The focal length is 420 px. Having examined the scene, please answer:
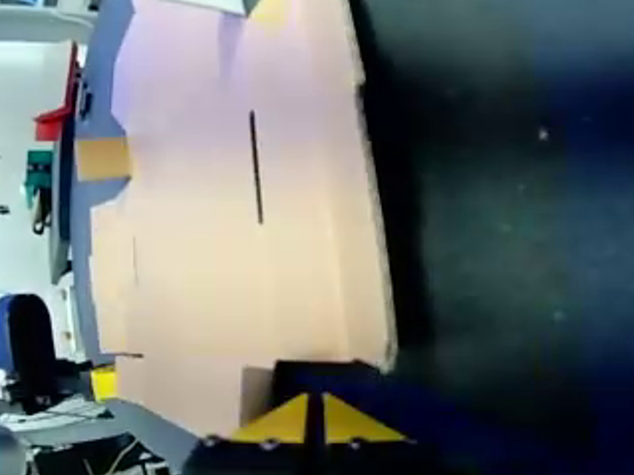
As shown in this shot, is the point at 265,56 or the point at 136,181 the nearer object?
the point at 265,56

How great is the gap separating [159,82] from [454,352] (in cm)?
25.1

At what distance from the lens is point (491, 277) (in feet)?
0.261

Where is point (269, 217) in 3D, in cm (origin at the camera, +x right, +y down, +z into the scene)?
(-1.6, -0.7, 14.2)

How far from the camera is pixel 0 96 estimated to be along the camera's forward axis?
2527 mm

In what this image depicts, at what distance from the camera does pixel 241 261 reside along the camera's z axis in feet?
0.520

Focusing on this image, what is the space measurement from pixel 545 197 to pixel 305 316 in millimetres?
80

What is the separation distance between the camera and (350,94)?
0.101m

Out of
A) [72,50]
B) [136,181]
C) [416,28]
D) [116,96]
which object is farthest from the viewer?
[72,50]

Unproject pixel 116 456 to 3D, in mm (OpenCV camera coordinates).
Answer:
(-958, 1051, 1631)

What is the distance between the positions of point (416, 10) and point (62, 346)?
10.767ft

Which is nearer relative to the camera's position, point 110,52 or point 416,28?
point 416,28

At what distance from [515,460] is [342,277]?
0.064 metres

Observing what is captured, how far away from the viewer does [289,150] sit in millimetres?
132

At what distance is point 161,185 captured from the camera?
0.241 metres

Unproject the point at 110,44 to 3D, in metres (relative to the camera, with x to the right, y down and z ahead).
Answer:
(-0.271, -0.254, 0.457)

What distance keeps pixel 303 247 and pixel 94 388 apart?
26.8cm

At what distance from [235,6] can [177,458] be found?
0.910 ft

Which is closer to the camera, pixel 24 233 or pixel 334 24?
pixel 334 24

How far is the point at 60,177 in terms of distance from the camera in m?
1.192

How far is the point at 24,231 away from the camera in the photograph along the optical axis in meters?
2.572

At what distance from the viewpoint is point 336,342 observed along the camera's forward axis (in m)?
0.114

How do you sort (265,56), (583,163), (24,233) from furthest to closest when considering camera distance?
(24,233)
(265,56)
(583,163)
